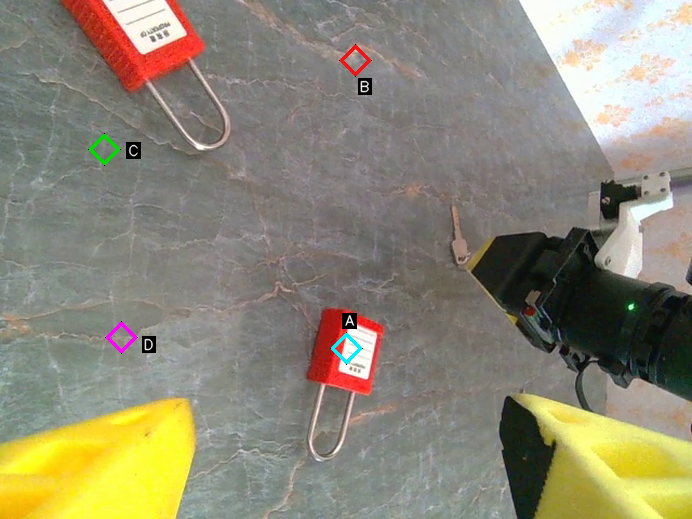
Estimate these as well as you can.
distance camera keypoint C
18.7 cm

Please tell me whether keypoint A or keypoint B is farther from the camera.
keypoint B

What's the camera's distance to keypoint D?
18.7 cm

